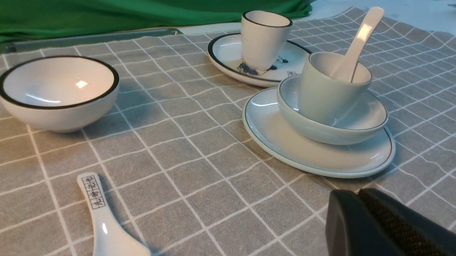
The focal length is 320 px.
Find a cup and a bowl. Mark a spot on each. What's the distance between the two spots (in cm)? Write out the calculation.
Cup: pixel (265, 26), depth ~ 46.1 cm
Bowl: pixel (59, 89), depth ~ 36.7 cm
Offset in the image plane ~ 26.5 cm
Depth offset = 46.1 - 36.7 = 9.4 cm
Total distance = sqrt(offset in the image plane**2 + depth offset**2) = sqrt(26.5**2 + 9.4**2) = 28.1 cm
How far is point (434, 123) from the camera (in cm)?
47.2
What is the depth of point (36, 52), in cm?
48.5
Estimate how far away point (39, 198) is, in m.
0.279
